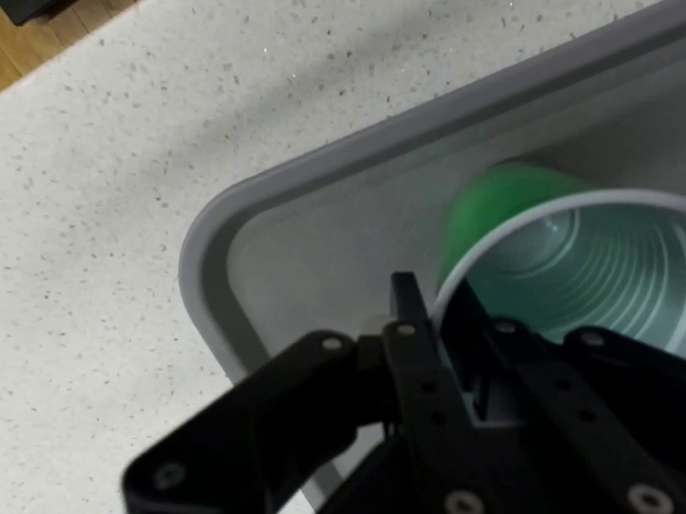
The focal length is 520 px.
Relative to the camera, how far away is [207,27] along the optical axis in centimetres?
21.9

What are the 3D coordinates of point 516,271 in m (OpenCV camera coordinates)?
(0.080, 0.007, 0.243)

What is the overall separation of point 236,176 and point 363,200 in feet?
0.20

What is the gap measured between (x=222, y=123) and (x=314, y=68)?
0.05 metres

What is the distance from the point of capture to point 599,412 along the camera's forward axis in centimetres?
8.9

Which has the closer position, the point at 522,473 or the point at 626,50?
the point at 522,473

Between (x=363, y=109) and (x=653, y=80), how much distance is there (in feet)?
0.41

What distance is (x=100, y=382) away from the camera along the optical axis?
0.983 feet

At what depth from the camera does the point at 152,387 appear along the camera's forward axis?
30.2 cm

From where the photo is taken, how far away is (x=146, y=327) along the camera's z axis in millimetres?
284

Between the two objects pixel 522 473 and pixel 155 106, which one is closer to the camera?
pixel 522 473

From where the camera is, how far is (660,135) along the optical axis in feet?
0.78

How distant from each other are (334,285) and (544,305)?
0.10m

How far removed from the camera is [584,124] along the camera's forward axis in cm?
23.5

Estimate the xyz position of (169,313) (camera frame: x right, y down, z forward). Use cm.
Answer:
(-9.3, 3.0, 28.0)

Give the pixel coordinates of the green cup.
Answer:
(500, 197)

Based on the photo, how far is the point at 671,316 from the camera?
0.18 meters

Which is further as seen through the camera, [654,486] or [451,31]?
[451,31]
